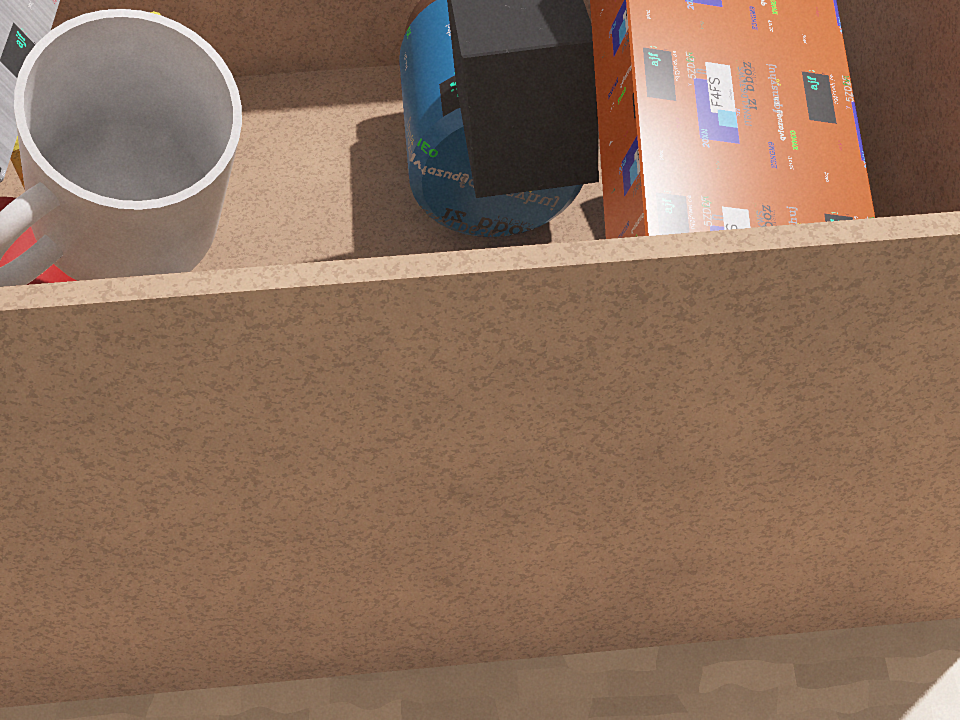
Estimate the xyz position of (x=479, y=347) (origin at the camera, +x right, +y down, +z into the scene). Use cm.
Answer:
(0.0, -0.4, 35.1)

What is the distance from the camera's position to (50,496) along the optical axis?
38.5 centimetres

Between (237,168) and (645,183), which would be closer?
(645,183)

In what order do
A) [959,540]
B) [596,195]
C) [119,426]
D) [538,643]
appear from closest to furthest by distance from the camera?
[119,426] < [959,540] < [538,643] < [596,195]

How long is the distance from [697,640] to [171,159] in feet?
0.942

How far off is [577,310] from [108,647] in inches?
9.18

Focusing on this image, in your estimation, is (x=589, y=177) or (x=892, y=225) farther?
(x=589, y=177)

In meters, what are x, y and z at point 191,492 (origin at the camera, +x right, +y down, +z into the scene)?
(-0.090, 0.041, 0.390)

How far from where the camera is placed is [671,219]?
403 mm

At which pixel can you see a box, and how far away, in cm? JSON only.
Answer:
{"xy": [526, 93], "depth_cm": 49.3}

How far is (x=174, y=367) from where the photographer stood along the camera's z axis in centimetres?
34.5

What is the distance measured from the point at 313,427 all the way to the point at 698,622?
0.640 ft

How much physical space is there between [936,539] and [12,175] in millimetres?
512

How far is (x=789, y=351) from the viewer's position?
365 millimetres

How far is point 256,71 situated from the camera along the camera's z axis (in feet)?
2.428

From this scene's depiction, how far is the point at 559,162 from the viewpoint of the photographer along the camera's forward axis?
0.518 meters

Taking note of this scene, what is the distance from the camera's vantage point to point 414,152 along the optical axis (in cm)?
60.0

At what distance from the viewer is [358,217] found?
2.165 ft
